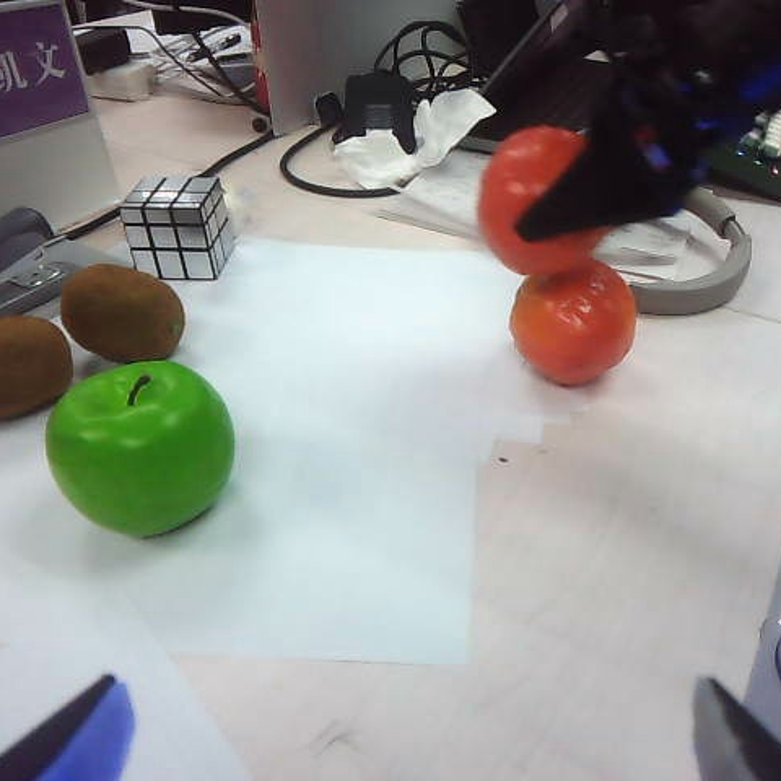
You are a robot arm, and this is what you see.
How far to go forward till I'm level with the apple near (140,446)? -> About 204 mm.
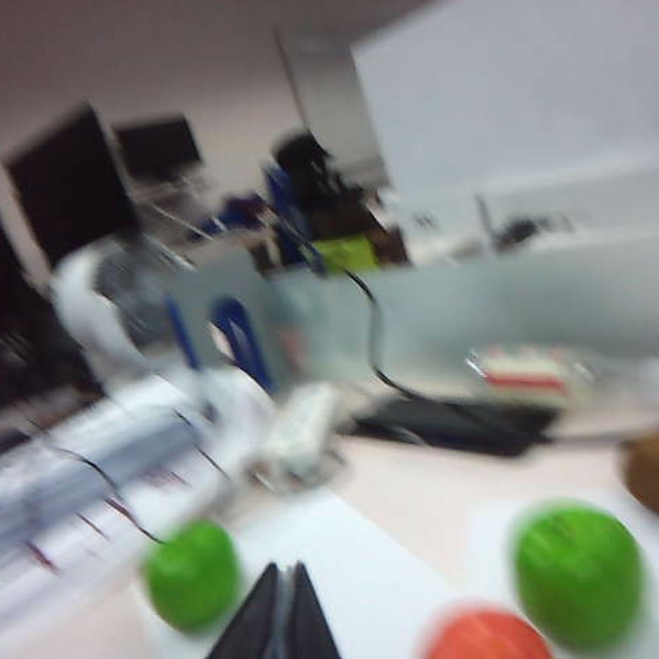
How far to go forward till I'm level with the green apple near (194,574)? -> About 252 mm.
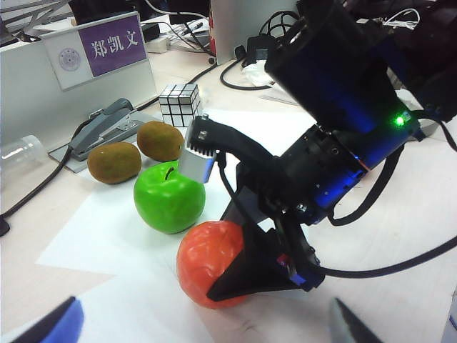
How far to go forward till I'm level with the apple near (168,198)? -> About 220 mm.
